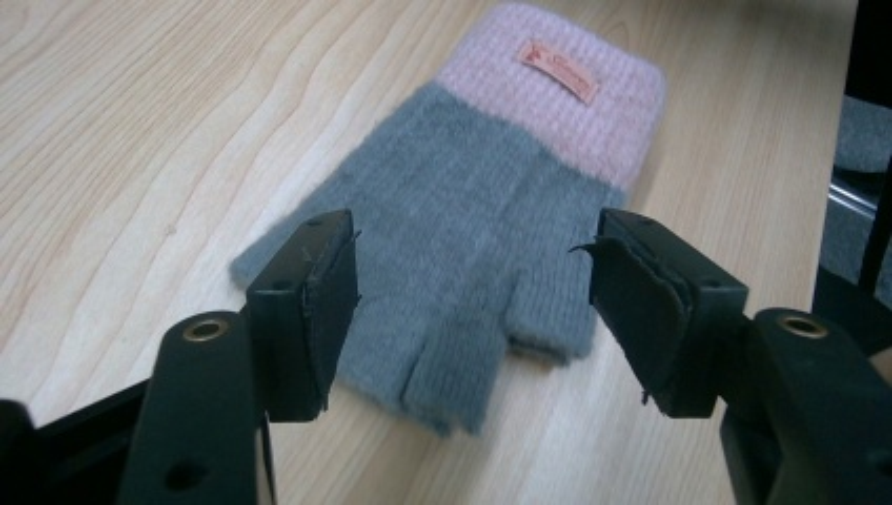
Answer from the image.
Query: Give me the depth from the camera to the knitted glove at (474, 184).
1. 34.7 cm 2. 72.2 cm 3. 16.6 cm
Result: 3.
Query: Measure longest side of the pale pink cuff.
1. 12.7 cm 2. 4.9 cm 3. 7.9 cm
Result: 3.
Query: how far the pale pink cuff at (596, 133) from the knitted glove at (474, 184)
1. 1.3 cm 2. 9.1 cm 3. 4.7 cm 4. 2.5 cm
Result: 3.
